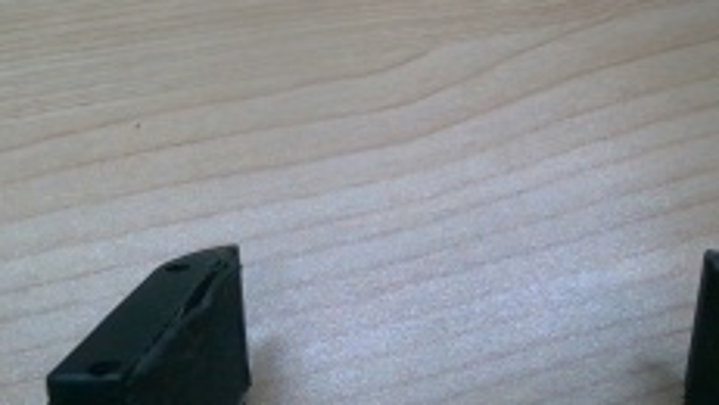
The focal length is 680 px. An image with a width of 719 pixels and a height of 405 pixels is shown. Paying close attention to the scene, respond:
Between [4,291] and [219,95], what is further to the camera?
[219,95]

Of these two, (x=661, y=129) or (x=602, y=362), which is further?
(x=661, y=129)

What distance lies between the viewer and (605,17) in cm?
14.7

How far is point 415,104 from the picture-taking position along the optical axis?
0.135 m

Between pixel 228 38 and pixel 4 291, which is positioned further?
pixel 228 38

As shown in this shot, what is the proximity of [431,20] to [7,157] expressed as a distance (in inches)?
3.50

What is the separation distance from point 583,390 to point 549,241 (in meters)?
0.027

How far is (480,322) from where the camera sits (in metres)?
0.109

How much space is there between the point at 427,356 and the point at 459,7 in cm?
8.0

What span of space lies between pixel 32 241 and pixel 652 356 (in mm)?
108

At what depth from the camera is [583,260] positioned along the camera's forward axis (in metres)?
0.114

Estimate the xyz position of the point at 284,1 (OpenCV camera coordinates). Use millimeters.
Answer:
(-16, -44, 153)

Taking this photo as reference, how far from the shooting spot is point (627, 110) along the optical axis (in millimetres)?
132

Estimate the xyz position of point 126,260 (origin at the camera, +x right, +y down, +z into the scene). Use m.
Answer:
(-0.040, 0.010, 0.120)

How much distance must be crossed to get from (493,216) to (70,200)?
0.077 m

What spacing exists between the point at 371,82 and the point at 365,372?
0.061 meters

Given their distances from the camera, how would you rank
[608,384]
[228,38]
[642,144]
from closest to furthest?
[608,384]
[642,144]
[228,38]

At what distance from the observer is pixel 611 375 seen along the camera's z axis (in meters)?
0.103

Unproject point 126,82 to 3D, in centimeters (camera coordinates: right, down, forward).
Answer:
(-4.7, -2.4, 14.3)

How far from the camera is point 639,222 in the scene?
0.387 feet

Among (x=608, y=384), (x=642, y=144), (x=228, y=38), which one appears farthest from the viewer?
(x=228, y=38)

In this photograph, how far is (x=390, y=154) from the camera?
12.9cm

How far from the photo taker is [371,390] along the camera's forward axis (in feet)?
0.341
